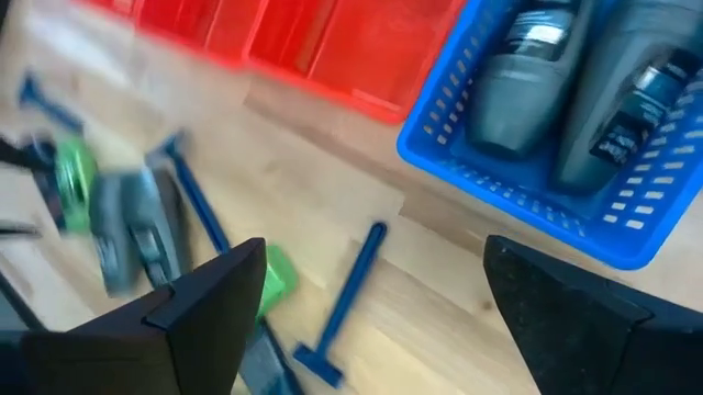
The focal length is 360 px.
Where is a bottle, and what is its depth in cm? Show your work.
Position in the image: (645, 56)
Edges: (585, 71), (664, 113)
Apparent size = sqrt((664 - 585)^2 + (113 - 71)^2) = 89 px
Actual size: about 3.8 cm
Distance = focal length * actual size / apparent size = 360 * 3.8 / 89 = 15.4 cm
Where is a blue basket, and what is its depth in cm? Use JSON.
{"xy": [616, 224], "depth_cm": 16.6}
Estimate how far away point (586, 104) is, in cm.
16.2
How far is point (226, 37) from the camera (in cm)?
29.7
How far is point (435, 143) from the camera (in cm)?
20.2
